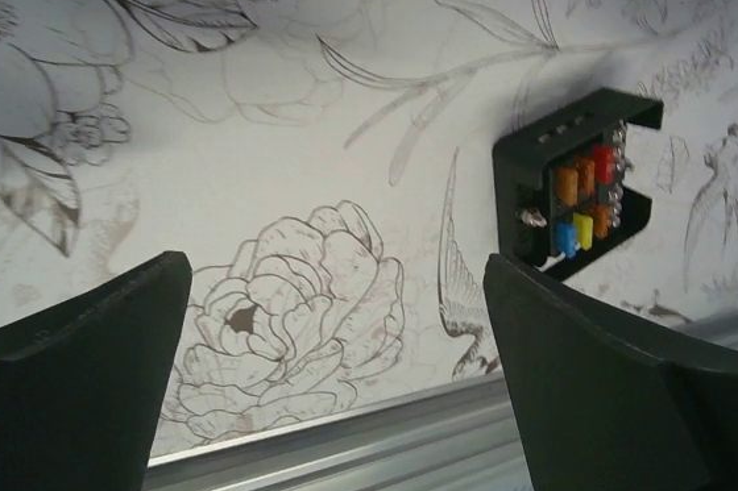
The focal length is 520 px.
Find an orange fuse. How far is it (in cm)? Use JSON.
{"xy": [566, 175], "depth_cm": 25.6}
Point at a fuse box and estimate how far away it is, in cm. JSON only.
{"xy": [568, 208], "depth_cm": 27.1}
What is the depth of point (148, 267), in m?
0.127
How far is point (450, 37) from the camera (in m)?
0.226
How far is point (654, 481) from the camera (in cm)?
7.1
